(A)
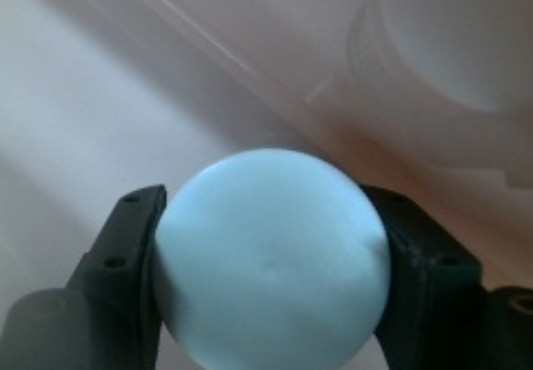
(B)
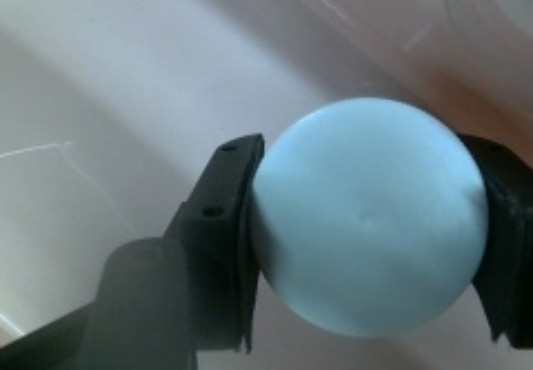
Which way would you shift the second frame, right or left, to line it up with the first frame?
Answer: Left
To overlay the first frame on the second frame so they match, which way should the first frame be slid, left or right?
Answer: Right
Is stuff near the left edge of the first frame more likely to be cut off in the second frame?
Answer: No
